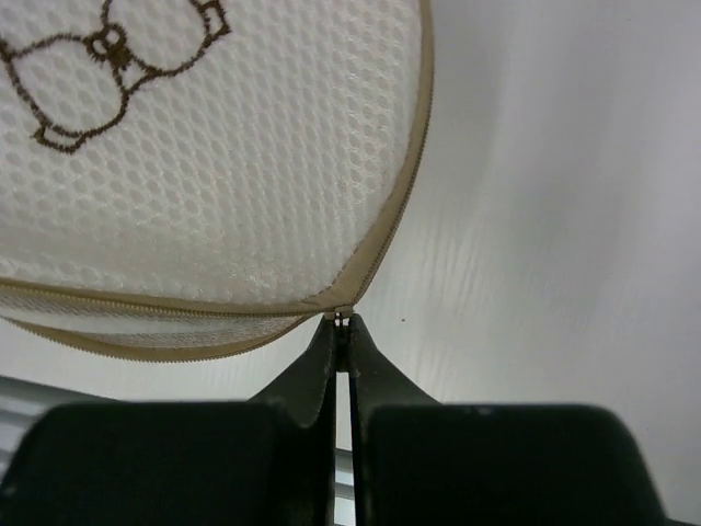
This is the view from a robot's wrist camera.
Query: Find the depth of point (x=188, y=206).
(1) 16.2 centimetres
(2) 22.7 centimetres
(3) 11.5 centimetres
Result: (3)
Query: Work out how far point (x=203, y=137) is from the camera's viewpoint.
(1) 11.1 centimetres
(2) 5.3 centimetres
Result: (1)
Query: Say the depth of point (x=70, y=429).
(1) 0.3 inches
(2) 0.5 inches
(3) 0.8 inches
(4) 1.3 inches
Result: (4)
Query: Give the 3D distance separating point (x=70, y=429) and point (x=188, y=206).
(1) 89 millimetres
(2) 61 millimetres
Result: (1)
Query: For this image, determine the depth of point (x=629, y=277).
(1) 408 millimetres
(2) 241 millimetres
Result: (2)
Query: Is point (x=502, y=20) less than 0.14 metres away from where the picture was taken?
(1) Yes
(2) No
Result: (2)
